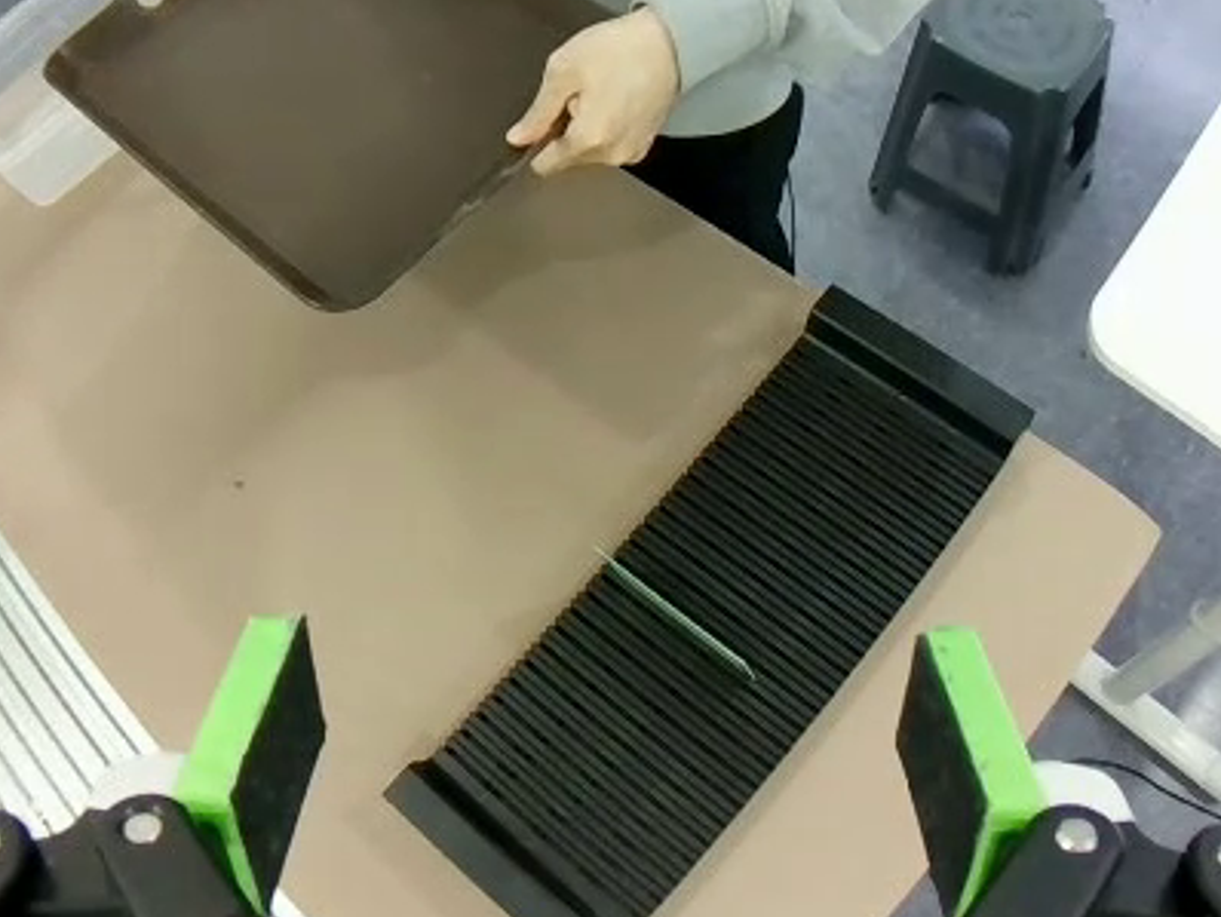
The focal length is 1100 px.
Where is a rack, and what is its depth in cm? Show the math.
Pixel: (783, 525)
Opposite edges: (627, 538), (822, 711)
Size in the image = sqrt((822 - 627)^2 + (711 - 538)^2) = 261 px
Actual size ≈ 17.7 cm
Depth = focal length * actual size / size in the image = 1100 * 17.7 / 261 = 74.6 cm
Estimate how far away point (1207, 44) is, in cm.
199.1
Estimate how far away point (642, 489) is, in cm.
78.2
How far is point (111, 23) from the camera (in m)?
0.79
